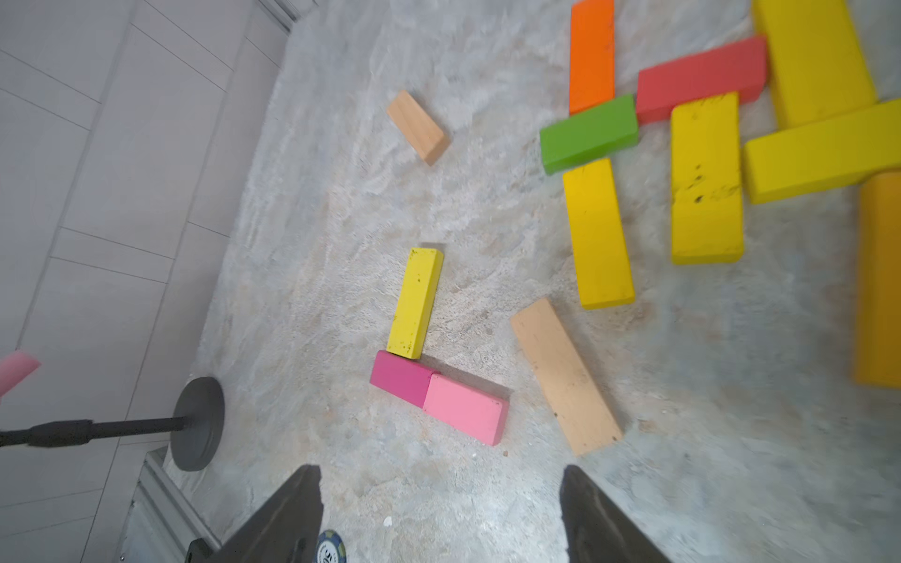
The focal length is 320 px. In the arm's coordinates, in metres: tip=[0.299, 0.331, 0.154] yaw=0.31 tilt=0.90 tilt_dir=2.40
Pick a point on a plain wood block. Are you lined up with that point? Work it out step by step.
Plain wood block: pixel (592, 430)
Going straight down, the gripper lands at: (552, 433)
Error right in the image ~ 0.027 m
Error up in the image ~ 0.004 m
Image right, in the arm's axes = (cos(yaw), sin(yaw)) = (cos(0.31), sin(0.31)) = (0.952, 0.305)
Image up, in the arm's axes = (-sin(yaw), cos(yaw)) = (-0.305, 0.952)
Move = error right * image right + error up * image up = 0.027 * (0.952, 0.305) + 0.004 * (-0.305, 0.952) = (0.024, 0.012) m
Target = tip + move = (0.299, 0.331) + (0.024, 0.012) = (0.323, 0.343) m
Length of the move = sqrt(0.024**2 + 0.012**2) = 0.027 m
Lined up (within 0.02 m)? 0.027 >= 0.02, so no
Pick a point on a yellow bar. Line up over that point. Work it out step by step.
Yellow bar: pixel (592, 208)
Going straight down, the gripper lands at: (552, 433)
Error right in the image ~ 0.043 m
Error up in the image ~ 0.133 m
Image right, in the arm's axes = (cos(yaw), sin(yaw)) = (cos(0.31), sin(0.31)) = (0.952, 0.305)
Image up, in the arm's axes = (-sin(yaw), cos(yaw)) = (-0.305, 0.952)
Move = error right * image right + error up * image up = 0.043 * (0.952, 0.305) + 0.133 * (-0.305, 0.952) = (0.000, 0.140) m
Target = tip + move = (0.299, 0.331) + (0.000, 0.140) = (0.299, 0.471) m
Length of the move = sqrt(0.000**2 + 0.140**2) = 0.140 m
Already lined up (within 0.02 m)? 0.140 >= 0.02, so no
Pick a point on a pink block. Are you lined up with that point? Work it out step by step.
Pink block: pixel (464, 407)
Going straight down, the gripper lands at: (552, 433)
Error right in the image ~ -0.057 m
Error up in the image ~ 0.014 m
Image right, in the arm's axes = (cos(yaw), sin(yaw)) = (cos(0.31), sin(0.31)) = (0.952, 0.305)
Image up, in the arm's axes = (-sin(yaw), cos(yaw)) = (-0.305, 0.952)
Move = error right * image right + error up * image up = -0.057 * (0.952, 0.305) + 0.014 * (-0.305, 0.952) = (-0.059, -0.004) m
Target = tip + move = (0.299, 0.331) + (-0.059, -0.004) = (0.240, 0.327) m
Length of the move = sqrt((-0.059)**2 + (-0.004)**2) = 0.059 m
Lined up (within 0.02 m)? 0.059 >= 0.02, so no
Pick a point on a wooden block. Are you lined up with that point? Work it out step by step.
Wooden block: pixel (708, 229)
Going straight down, the gripper lands at: (552, 433)
Error right in the image ~ 0.097 m
Error up in the image ~ 0.104 m
Image right, in the arm's axes = (cos(yaw), sin(yaw)) = (cos(0.31), sin(0.31)) = (0.952, 0.305)
Image up, in the arm's axes = (-sin(yaw), cos(yaw)) = (-0.305, 0.952)
Move = error right * image right + error up * image up = 0.097 * (0.952, 0.305) + 0.104 * (-0.305, 0.952) = (0.061, 0.129) m
Target = tip + move = (0.299, 0.331) + (0.061, 0.129) = (0.360, 0.460) m
Length of the move = sqrt(0.061**2 + 0.129**2) = 0.143 m
Lined up (within 0.02 m)? 0.143 >= 0.02, so no
